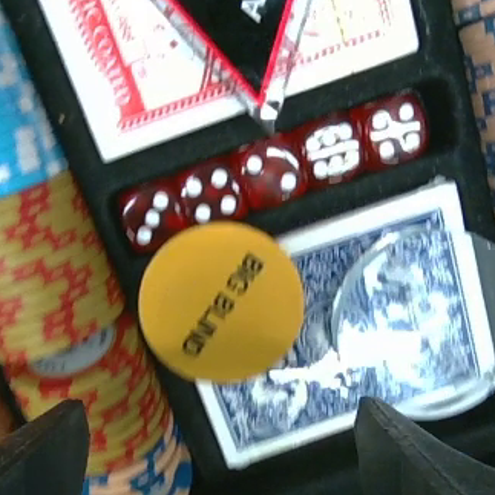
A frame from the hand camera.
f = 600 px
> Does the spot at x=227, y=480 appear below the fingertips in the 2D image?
yes
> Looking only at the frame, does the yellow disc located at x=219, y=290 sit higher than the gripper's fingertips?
yes
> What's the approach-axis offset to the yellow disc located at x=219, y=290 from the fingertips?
0.039 metres
